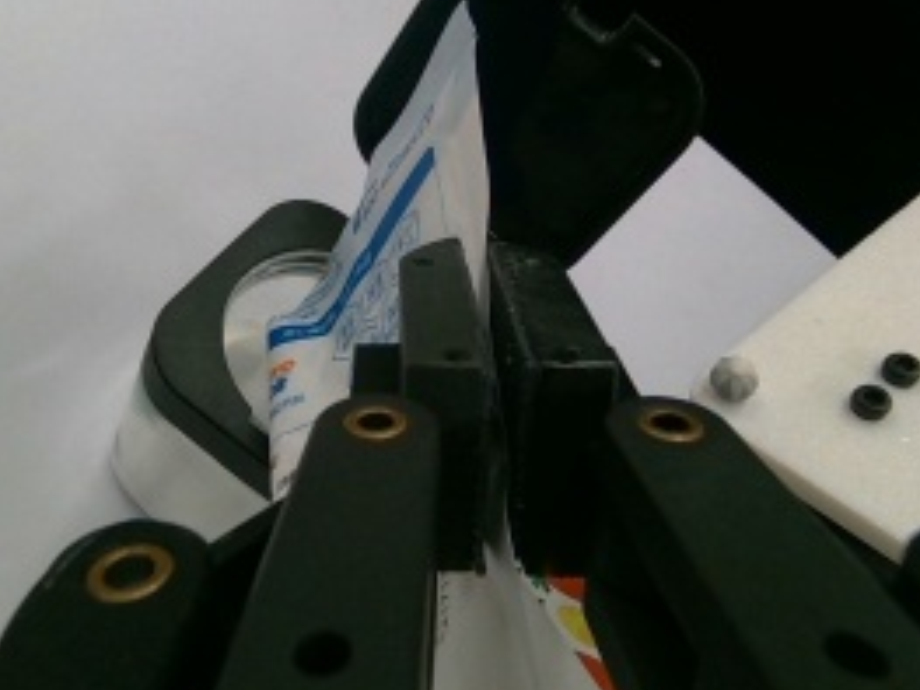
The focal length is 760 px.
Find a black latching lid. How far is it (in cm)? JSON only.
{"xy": [592, 92], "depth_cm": 18.2}
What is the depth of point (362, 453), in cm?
7.1
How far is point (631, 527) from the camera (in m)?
0.069
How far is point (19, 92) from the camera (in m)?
0.286
